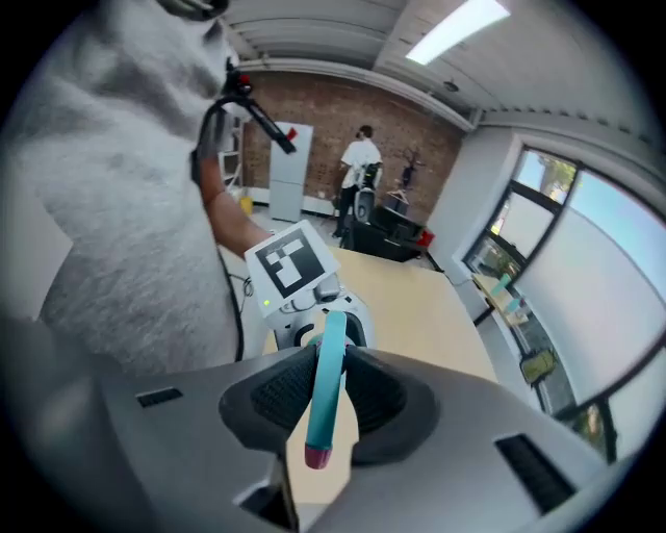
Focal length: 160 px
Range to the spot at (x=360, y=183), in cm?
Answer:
about 185.4 cm
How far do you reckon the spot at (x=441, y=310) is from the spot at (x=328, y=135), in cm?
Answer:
about 295.1 cm
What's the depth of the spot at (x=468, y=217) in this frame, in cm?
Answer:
about 207.4 cm
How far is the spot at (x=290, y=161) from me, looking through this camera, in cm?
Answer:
about 196.7 cm
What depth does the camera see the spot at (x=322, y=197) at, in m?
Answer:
about 2.873 m
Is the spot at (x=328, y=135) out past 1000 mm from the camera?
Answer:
yes
